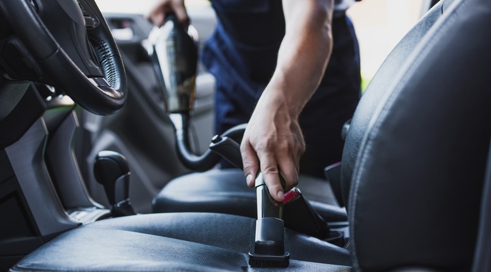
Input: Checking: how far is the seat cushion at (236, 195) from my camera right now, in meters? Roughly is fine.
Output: 1.89 m
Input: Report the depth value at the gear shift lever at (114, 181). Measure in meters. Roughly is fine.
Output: 1.84 m
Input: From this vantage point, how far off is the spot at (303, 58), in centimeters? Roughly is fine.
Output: 179 cm
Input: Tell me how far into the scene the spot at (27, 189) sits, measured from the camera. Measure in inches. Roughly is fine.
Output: 66 in
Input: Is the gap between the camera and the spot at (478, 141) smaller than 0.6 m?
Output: no
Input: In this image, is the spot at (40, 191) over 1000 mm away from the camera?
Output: yes
